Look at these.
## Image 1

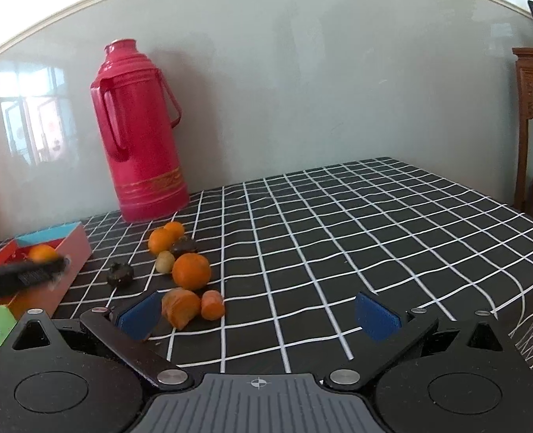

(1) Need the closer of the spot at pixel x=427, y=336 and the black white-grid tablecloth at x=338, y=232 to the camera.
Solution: The spot at pixel x=427, y=336.
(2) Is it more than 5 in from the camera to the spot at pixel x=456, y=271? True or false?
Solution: True.
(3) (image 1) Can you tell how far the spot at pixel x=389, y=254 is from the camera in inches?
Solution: 11.8 in.
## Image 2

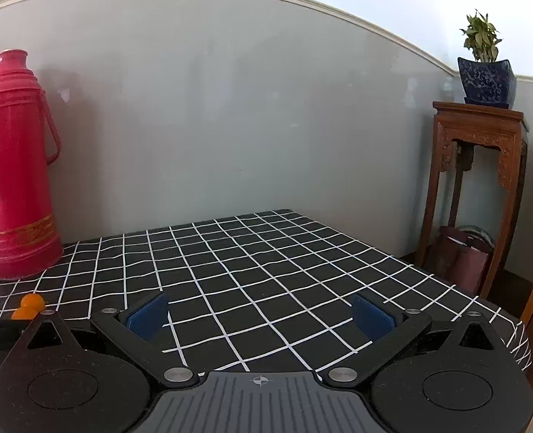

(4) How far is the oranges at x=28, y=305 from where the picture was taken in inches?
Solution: 8.1 in.
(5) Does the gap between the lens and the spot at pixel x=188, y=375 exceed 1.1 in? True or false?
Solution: True.
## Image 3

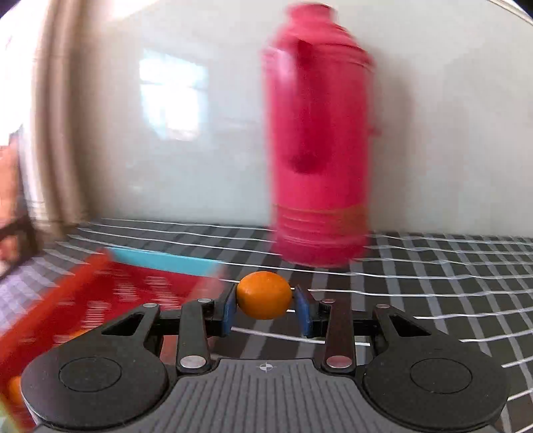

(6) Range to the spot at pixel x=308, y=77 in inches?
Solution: 9.1 in.
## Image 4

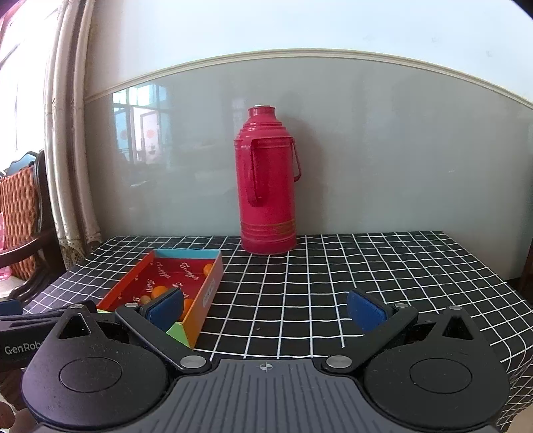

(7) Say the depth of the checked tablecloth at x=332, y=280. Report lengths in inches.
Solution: 19.1 in.
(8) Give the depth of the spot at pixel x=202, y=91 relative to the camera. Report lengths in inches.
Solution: 25.2 in.
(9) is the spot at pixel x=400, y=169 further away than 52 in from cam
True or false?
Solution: False.
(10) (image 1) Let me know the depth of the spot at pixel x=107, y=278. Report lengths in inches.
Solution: 12.4 in.
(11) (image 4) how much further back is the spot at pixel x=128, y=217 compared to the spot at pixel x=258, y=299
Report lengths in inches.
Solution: 14.0 in.
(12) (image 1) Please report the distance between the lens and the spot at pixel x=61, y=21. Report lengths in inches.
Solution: 18.6 in.
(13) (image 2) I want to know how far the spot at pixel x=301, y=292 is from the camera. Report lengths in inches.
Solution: 12.6 in.
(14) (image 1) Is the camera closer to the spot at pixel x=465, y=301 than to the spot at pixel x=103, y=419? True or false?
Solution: False.
